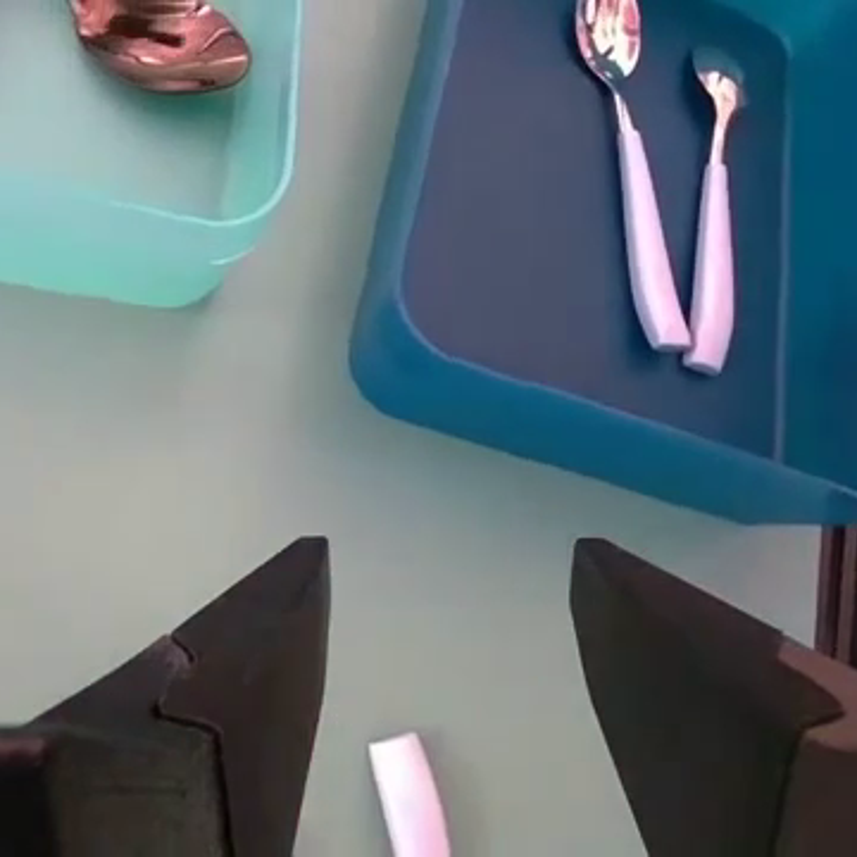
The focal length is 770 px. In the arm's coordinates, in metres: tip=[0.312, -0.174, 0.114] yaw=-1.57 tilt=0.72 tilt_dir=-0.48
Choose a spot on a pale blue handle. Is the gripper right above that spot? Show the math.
Pale blue handle: at (413, 798)
Where the gripper would land: (263, 611)
Gap right in the picture ≈ 0.042 m
Gap up in the picture ≈ -0.050 m
Picture right, in the arm's axes = (cos(yaw), sin(yaw)) = (cos(-1.57), sin(-1.57)) = (0.001, -1.000)
Picture up, in the arm's axes = (-sin(yaw), cos(yaw)) = (1.000, 0.001)
Move = gap right · picture right + gap up · picture up = 0.042 · (0.001, -1.000) + (-0.050) · (1.000, 0.001) = (-0.050, -0.042) m
Goal = tip + move = (0.312, -0.174) + (-0.050, -0.042) = (0.262, -0.216) m
Distance to move = √((-0.050)² + (-0.042)²) = 0.065 m
Lined up (within 0.02 m)? 0.065 ≥ 0.02, so no
